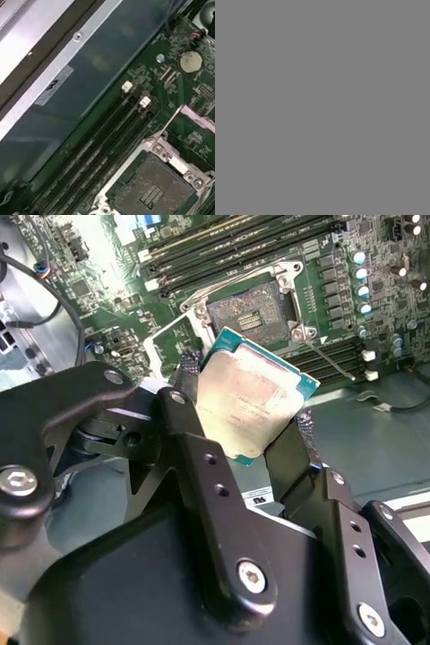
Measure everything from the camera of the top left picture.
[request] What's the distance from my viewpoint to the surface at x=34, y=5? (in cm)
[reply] 37.9 cm
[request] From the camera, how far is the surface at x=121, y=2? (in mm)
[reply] 188 mm
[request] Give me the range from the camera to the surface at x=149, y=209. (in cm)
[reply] 31.6 cm
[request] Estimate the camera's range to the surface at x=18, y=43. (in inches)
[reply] 14.9 in
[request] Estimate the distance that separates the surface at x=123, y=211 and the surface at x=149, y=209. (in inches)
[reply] 0.9 in
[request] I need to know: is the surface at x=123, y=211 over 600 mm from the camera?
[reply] no
